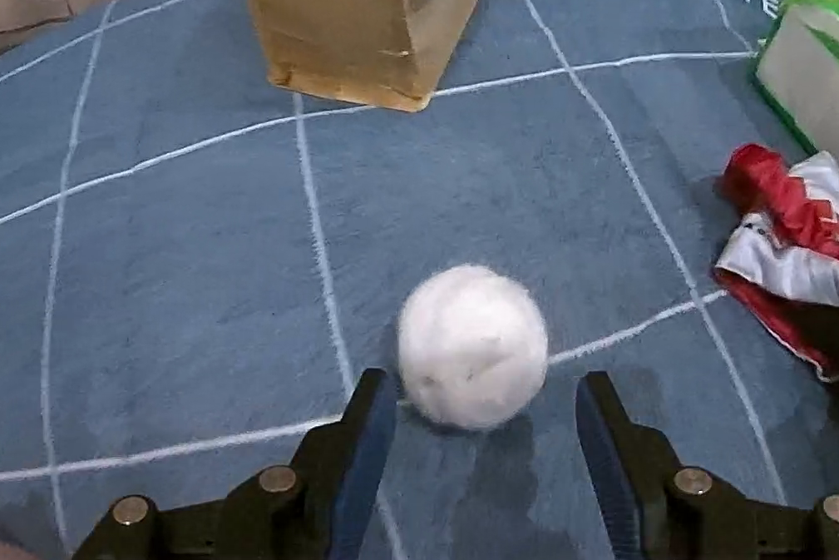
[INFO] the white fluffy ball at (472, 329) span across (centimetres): 4.2
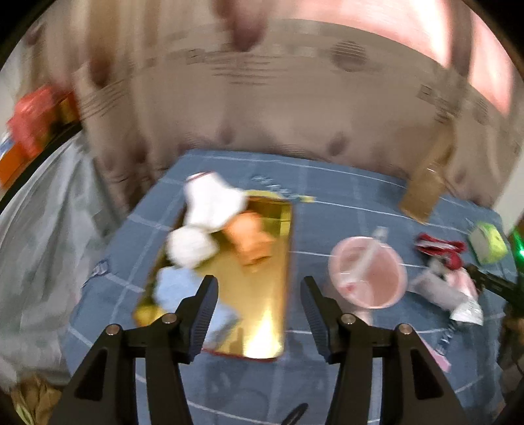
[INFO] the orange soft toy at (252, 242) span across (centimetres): 4.6
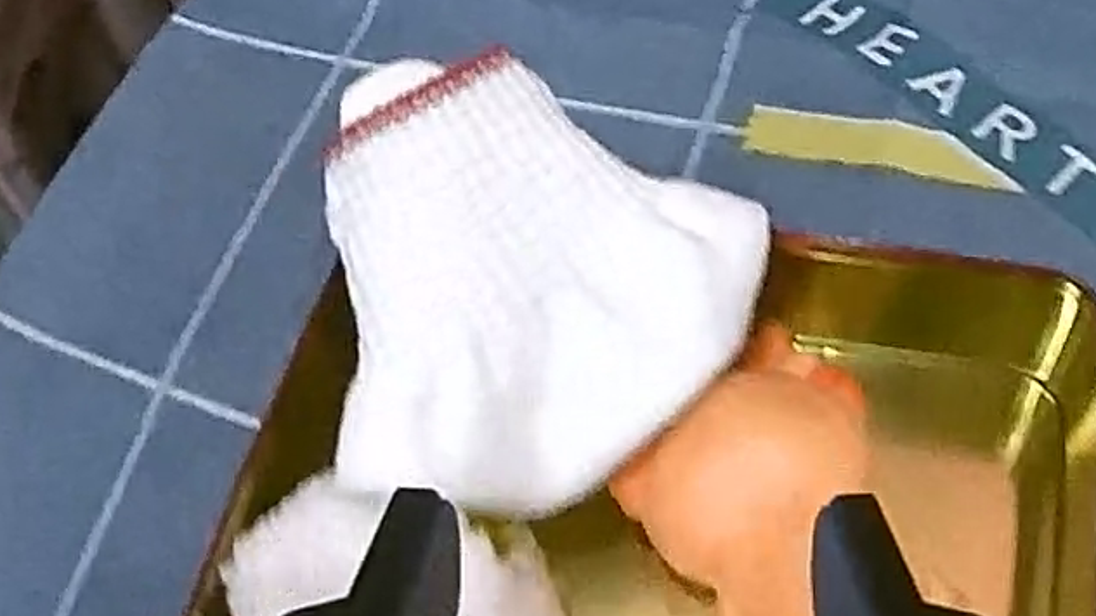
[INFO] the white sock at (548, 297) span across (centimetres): 8.3
